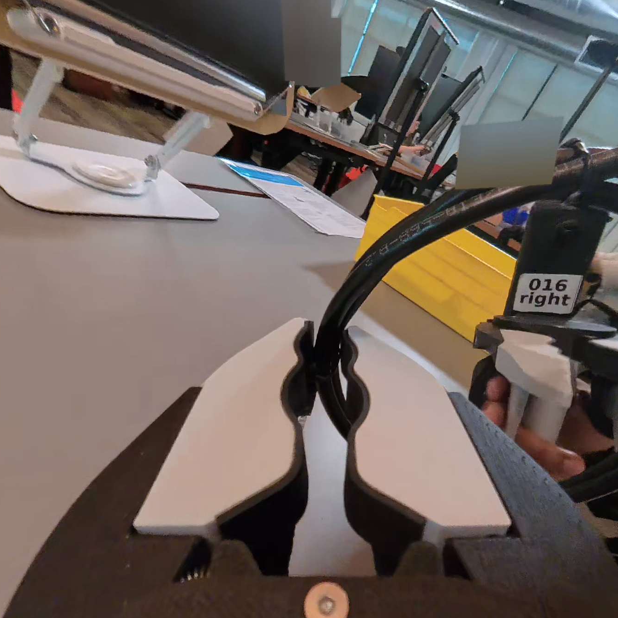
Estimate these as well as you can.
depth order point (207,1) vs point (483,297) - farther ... Point (483,297).
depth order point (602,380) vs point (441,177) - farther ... Point (441,177).
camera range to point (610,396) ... 7 inches.
